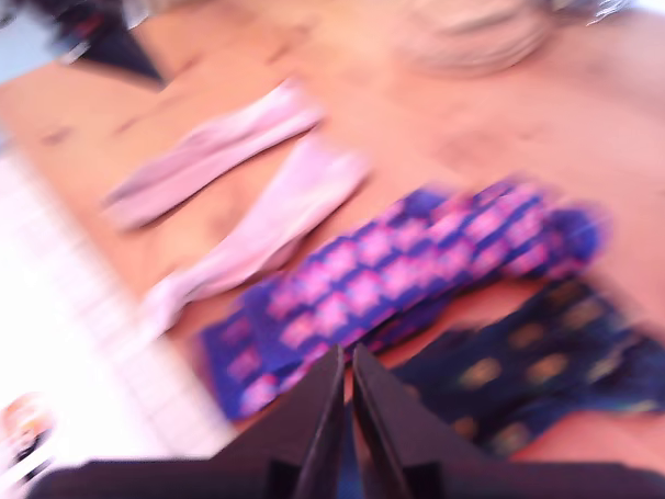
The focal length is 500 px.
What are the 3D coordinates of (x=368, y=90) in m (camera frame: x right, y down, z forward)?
(0.043, -0.190, 0.596)

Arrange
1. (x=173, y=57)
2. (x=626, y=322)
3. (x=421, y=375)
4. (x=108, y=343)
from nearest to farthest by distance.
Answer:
(x=421, y=375)
(x=626, y=322)
(x=108, y=343)
(x=173, y=57)

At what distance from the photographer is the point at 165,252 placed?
0.452 m

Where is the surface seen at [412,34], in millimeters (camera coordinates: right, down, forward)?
(98, -265, 616)

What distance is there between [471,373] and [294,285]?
0.439 ft

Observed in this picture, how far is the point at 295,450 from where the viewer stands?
0.263 ft

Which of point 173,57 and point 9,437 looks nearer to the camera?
point 9,437

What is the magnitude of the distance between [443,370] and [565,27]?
551mm

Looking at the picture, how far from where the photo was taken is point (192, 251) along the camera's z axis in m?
0.449

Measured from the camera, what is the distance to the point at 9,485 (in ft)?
1.008

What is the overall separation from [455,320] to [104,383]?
25.8 cm

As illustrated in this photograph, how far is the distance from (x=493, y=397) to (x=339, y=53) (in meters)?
0.518

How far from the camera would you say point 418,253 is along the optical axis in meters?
0.350

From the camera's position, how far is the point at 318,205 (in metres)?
0.450

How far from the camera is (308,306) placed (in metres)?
0.343

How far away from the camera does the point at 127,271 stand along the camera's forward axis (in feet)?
1.450

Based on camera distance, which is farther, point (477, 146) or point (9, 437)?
point (477, 146)
